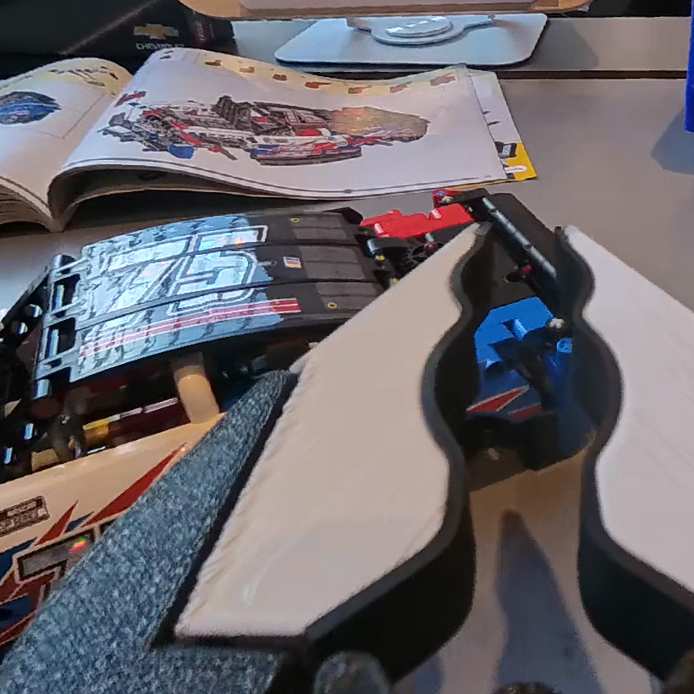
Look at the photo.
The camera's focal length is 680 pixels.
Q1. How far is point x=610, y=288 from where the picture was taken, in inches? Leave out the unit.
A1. 4.2

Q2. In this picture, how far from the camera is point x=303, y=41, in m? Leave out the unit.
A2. 0.641

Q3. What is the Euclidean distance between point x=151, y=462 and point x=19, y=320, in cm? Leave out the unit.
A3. 8.1

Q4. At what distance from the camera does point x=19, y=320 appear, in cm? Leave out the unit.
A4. 25.0

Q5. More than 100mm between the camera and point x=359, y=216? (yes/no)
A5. Yes

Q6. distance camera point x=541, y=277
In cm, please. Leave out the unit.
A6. 22.8

